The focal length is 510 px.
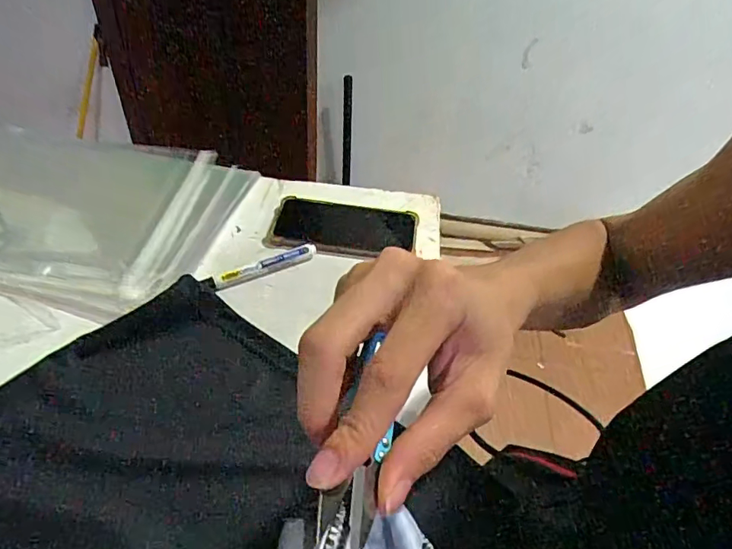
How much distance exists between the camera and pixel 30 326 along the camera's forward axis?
47.3 cm

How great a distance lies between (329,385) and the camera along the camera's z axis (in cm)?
19.0

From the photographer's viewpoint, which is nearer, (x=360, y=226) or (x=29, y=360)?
(x=29, y=360)

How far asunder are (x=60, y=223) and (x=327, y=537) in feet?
2.758

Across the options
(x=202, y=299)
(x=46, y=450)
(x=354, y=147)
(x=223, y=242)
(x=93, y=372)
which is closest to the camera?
(x=46, y=450)

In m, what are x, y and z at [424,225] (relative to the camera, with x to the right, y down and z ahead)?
(0.069, -0.059, 0.621)

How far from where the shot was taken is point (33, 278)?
0.505 metres

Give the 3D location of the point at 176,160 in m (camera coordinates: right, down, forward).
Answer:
(-0.250, -0.150, 0.669)

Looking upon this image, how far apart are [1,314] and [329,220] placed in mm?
354

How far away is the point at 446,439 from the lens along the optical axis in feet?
0.661

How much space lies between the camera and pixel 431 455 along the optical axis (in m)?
0.198

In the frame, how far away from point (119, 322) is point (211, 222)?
0.171 metres

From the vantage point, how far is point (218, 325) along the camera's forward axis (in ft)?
1.561

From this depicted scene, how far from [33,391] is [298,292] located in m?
0.256

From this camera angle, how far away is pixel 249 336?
1.574ft

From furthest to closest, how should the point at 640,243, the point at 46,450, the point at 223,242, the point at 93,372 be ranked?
the point at 223,242
the point at 93,372
the point at 46,450
the point at 640,243

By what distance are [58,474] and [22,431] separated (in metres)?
0.056

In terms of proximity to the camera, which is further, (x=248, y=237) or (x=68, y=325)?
(x=248, y=237)

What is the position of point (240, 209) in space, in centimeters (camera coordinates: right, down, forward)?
(-15.0, -7.7, 60.4)

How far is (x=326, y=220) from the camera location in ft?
2.036

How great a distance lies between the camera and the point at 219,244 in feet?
1.886

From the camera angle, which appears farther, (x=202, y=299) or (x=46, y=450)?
(x=202, y=299)

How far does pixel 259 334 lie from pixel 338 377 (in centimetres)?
30.7
